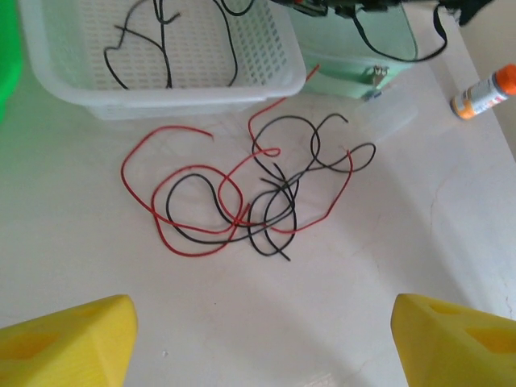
Say the white basket at (68, 32) is blown rightward. Does it drift toward the edge or the middle of the image?
the middle
If this photo were placed immediately to the left of another photo, would the green basket at (6, 78) be closer to the join than to this photo's outer edge?
no
